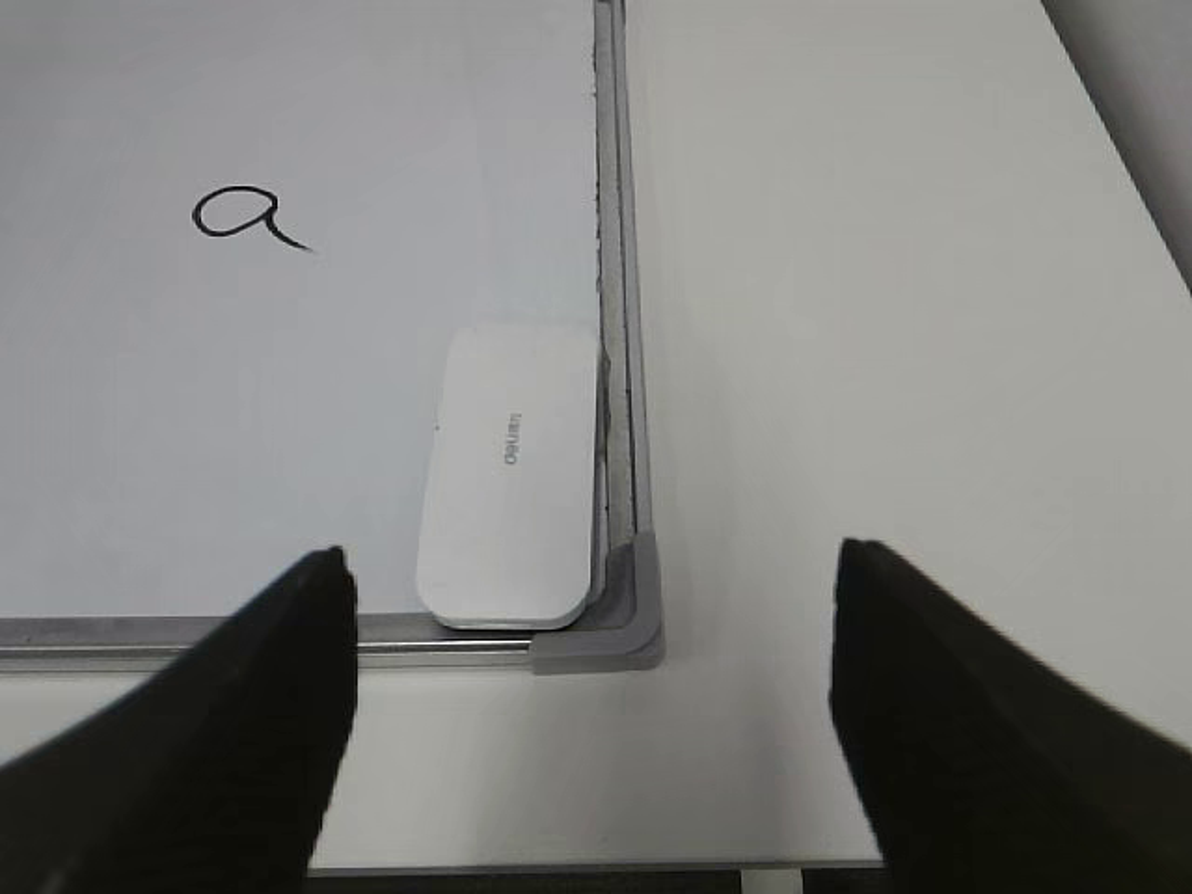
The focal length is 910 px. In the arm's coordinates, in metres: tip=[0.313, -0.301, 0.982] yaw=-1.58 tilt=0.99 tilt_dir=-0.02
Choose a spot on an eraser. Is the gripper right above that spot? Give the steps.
Eraser: at (507, 475)
Spot straight below the gripper: (573, 833)
Offset right in the picture ≈ -0.025 m
Offset up in the picture ≈ 0.118 m
Picture right, in the arm's axes = (cos(yaw), sin(yaw)) = (cos(-1.58), sin(-1.58)) = (-0.009, -1.000)
Picture up, in the arm's axes = (-sin(yaw), cos(yaw)) = (1.000, -0.009)
Move = offset right × picture right + offset up × picture up = -0.025 × (-0.009, -1.000) + 0.118 × (1.000, -0.009) = (0.118, 0.024) m
New position = tip + move = (0.313, -0.301) + (0.118, 0.024) = (0.431, -0.277) m
Length of the move = √(0.118² + 0.024²) = 0.120 m
Lined up (within 0.02 m)? 0.120 ≥ 0.02, so no
